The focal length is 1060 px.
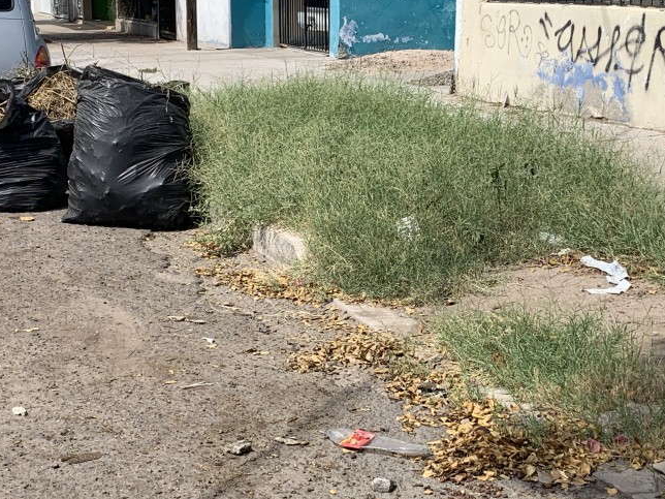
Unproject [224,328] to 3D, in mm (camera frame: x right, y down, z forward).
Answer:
(-533, 387, 5238)

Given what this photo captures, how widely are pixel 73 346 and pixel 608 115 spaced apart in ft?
22.6

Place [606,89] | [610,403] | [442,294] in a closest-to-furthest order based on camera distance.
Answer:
[610,403] → [442,294] → [606,89]

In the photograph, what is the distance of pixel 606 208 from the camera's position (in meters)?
6.06

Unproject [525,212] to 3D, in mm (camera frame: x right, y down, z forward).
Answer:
(1111, -214, 6164)

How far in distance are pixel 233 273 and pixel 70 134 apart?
2413 mm

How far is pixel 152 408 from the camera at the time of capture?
419cm

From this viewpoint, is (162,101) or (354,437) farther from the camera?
(162,101)

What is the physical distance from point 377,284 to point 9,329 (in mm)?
1845

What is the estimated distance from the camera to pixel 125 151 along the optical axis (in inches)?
276

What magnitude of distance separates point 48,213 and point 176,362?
10.8 feet

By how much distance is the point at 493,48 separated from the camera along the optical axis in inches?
470

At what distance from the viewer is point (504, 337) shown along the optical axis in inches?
176

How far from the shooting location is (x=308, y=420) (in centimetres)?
410

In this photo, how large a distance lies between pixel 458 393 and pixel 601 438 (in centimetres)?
64

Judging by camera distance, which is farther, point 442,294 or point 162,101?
point 162,101

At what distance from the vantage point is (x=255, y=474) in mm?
3630

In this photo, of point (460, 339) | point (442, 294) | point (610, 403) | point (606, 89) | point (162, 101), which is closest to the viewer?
point (610, 403)

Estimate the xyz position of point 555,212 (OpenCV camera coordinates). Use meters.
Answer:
(1.28, -0.21, 6.18)

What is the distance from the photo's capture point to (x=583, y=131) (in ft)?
24.7

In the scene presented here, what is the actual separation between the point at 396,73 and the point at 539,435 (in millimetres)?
10885

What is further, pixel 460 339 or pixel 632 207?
pixel 632 207

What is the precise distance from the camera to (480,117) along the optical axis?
26.2 feet
